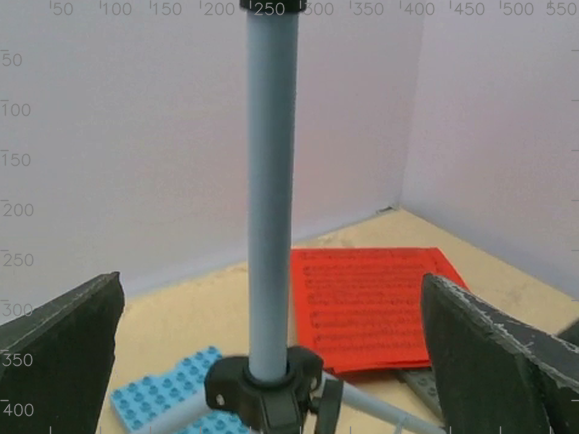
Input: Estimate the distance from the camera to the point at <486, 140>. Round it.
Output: Close to 32 inches.
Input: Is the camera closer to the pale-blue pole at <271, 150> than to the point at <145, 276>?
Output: Yes
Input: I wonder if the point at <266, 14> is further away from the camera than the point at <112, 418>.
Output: No
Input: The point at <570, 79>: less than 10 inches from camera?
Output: No
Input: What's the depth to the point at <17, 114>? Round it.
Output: Its depth is about 23 inches.
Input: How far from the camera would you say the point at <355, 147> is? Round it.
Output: 35 inches or so.
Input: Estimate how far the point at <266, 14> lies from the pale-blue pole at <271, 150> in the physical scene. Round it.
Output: roughly 2 inches
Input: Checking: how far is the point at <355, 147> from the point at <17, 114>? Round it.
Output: My estimate is 21 inches.
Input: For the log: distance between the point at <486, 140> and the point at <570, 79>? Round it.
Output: roughly 6 inches
